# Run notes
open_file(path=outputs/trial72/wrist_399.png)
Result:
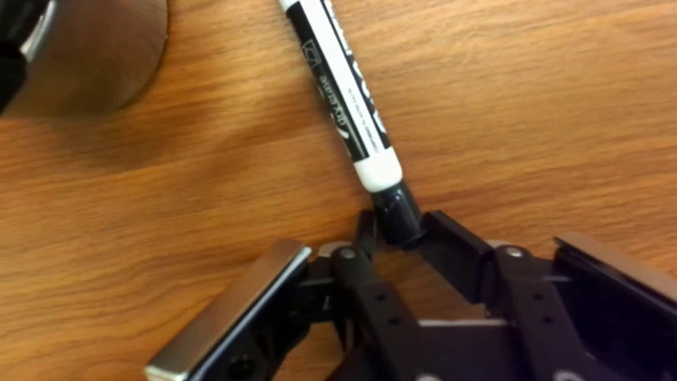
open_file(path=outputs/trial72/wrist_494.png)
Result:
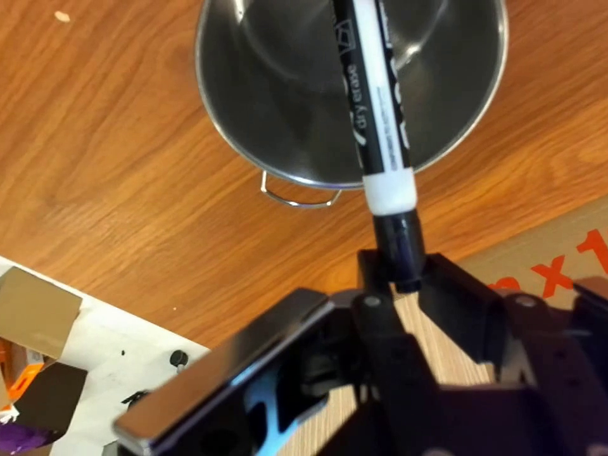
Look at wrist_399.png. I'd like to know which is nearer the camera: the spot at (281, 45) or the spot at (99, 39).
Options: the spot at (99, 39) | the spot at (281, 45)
the spot at (99, 39)

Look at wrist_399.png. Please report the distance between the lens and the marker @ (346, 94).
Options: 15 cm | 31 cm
15 cm

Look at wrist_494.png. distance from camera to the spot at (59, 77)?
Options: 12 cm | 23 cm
23 cm

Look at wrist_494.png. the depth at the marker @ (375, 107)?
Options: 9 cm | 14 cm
14 cm

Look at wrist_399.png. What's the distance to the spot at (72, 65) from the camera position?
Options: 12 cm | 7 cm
12 cm

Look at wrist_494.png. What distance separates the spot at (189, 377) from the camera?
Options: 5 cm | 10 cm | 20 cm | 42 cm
10 cm

